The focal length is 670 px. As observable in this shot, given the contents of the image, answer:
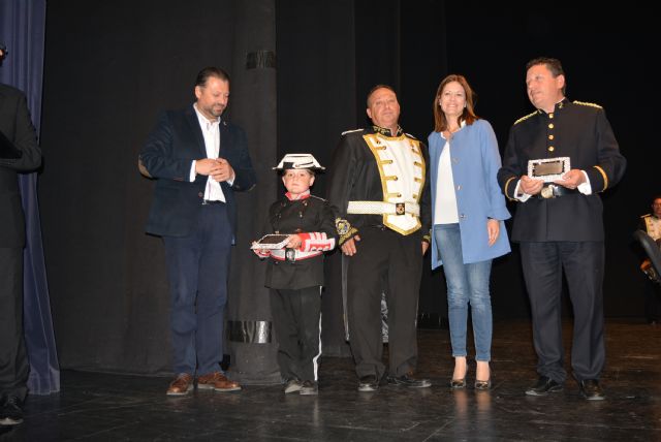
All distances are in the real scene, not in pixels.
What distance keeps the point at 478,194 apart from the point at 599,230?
633mm

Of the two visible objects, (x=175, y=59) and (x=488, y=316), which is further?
(x=175, y=59)

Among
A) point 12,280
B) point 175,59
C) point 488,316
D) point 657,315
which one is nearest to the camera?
point 12,280

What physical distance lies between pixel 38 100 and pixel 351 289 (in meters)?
1.99

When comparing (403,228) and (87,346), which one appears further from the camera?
(87,346)

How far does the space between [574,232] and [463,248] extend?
57 cm

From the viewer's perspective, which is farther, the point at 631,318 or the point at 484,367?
the point at 631,318

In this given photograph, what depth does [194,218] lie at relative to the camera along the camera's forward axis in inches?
142

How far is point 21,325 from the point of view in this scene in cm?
309

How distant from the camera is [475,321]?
11.9ft

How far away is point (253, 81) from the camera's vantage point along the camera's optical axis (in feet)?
13.3

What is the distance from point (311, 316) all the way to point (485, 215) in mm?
1078

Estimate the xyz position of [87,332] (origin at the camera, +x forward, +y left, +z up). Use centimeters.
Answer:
(450, 163, -74)

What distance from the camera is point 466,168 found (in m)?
3.64

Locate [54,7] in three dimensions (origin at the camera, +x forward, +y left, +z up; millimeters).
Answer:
(4848, 1989, 1535)

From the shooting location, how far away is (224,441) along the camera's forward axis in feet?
8.27

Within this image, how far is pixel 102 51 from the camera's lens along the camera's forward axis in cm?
461

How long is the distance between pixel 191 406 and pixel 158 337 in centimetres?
112

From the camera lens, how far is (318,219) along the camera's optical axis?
3.62 m

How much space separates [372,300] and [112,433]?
1.55 meters

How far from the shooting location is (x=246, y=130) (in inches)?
161

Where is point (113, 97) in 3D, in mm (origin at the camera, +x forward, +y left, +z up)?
(4543, 1467, 833)

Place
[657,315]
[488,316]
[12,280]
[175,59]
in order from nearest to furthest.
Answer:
[12,280]
[488,316]
[175,59]
[657,315]
